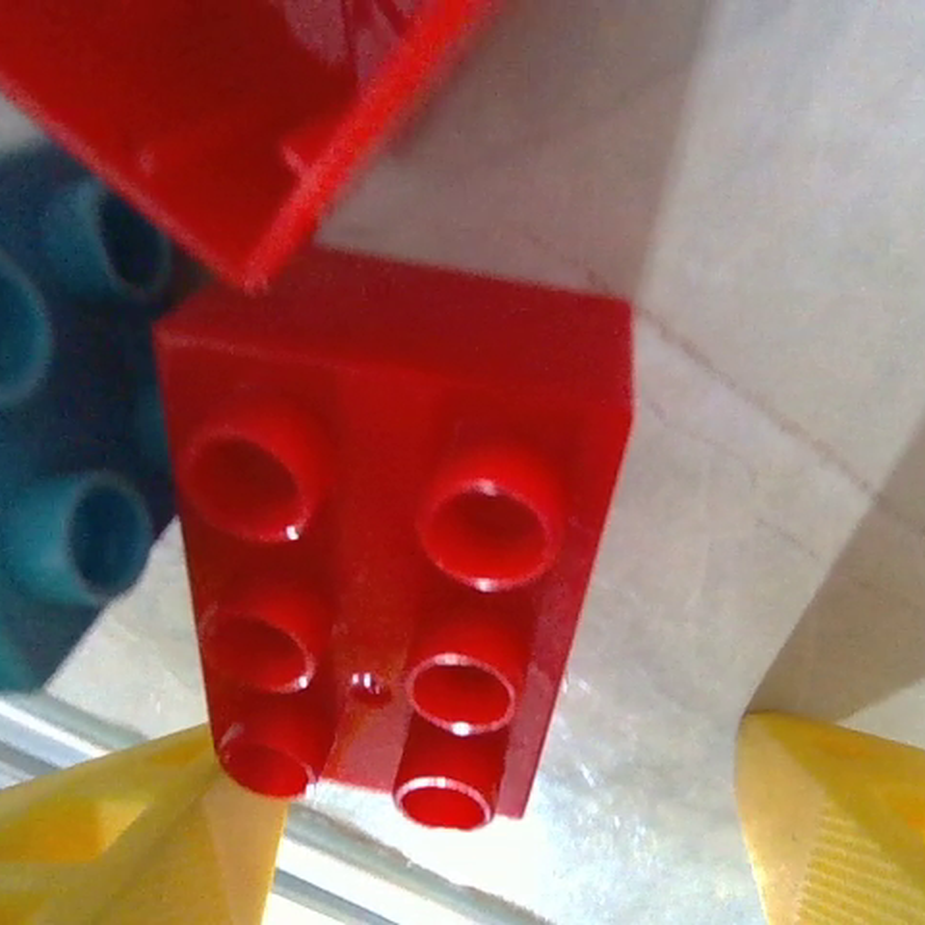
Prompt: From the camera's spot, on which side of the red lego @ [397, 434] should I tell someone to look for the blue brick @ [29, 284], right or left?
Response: left

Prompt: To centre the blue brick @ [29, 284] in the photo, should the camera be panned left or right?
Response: left

